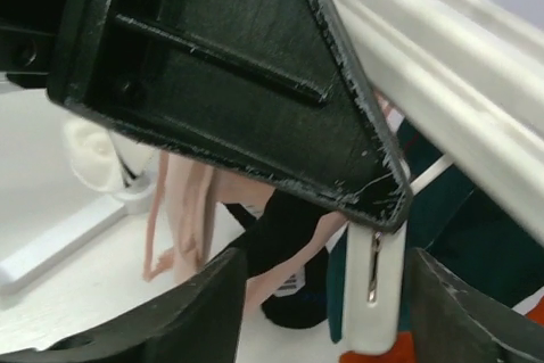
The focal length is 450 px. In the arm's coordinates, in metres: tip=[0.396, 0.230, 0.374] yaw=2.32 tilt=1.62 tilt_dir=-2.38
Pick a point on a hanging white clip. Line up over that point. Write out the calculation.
Hanging white clip: pixel (371, 298)
Where the gripper would land: (325, 259)
Offset right in the image ~ 0.007 m
Offset up in the image ~ -0.026 m
Image right, in the arm's axes = (cos(yaw), sin(yaw)) = (cos(2.32), sin(2.32)) = (-0.681, 0.732)
Image up, in the arm's axes = (-sin(yaw), cos(yaw)) = (-0.732, -0.681)
Move = offset right * image right + offset up * image up = 0.007 * (-0.681, 0.732) + (-0.026) * (-0.732, -0.681) = (0.014, 0.023) m
Goal = tip + move = (0.396, 0.230) + (0.014, 0.023) = (0.410, 0.253) m
Length of the move = sqrt(0.014**2 + 0.023**2) = 0.027 m
Lined up already (within 0.02 m)? 0.027 >= 0.02, so no
